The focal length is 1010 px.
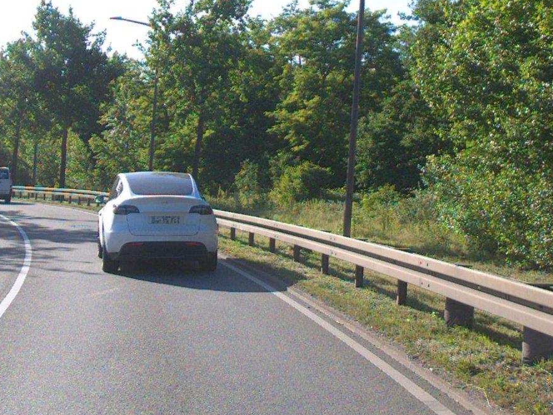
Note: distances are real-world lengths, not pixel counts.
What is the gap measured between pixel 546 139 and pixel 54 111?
3952cm

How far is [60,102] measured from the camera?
2104 inches

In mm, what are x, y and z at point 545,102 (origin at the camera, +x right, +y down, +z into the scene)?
(4817, -1798, 18373)

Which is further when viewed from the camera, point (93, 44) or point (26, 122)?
point (26, 122)

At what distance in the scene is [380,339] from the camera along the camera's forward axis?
969cm

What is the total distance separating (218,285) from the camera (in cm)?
1460

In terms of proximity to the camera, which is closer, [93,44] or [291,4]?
[93,44]

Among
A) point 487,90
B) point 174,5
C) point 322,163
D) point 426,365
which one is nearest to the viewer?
point 426,365

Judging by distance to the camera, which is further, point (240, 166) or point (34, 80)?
point (240, 166)

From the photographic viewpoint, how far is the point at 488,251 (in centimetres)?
2166

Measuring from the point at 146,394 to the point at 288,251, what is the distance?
512 inches

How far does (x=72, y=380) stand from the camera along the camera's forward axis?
24.9ft

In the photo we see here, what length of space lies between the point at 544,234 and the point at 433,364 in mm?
11176

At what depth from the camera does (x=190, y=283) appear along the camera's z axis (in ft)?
49.1

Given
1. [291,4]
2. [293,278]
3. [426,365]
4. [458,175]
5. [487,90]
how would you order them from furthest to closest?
[291,4] → [458,175] → [487,90] → [293,278] → [426,365]

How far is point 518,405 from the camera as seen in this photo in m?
6.63

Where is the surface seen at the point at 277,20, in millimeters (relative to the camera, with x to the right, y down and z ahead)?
(64, -10684, 60562)

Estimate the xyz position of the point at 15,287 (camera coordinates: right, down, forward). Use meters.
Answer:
(-3.66, 1.07, 14.07)

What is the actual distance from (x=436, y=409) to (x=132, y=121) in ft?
204

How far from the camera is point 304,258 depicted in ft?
60.6

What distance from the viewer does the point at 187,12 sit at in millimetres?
30781

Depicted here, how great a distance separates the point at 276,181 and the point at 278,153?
1733 centimetres

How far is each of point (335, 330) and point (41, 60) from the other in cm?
4367
